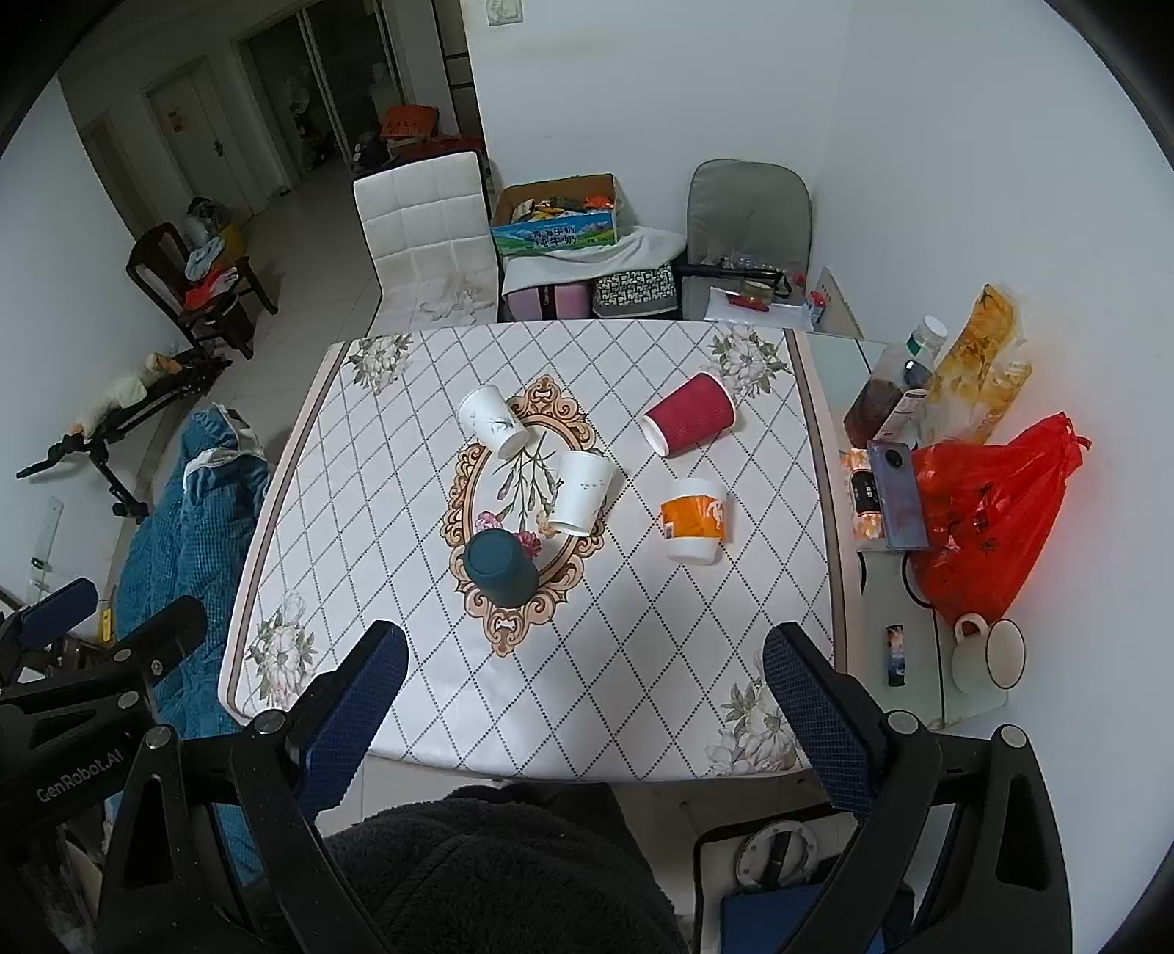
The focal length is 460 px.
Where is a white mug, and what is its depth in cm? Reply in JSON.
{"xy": [483, 412], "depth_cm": 57.8}
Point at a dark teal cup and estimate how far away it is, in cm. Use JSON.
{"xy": [495, 558], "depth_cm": 44.8}
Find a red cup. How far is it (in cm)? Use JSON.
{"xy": [698, 409], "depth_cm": 55.4}
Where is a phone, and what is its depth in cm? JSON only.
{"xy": [890, 459], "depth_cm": 50.3}
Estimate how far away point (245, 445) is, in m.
1.04
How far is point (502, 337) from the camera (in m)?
0.72
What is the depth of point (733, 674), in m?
0.47
